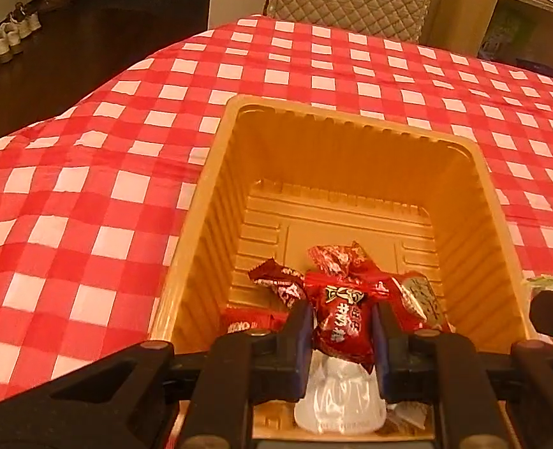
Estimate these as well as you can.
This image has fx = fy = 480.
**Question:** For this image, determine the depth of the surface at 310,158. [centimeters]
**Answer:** ~39.6 cm

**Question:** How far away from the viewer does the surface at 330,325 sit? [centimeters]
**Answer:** ~14.7 cm

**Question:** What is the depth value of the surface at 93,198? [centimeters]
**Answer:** ~36.7 cm

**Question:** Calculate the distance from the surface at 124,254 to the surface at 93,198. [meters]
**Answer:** ~0.063 m

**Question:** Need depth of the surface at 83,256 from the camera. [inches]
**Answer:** ~13.0 in

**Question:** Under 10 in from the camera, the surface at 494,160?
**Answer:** no

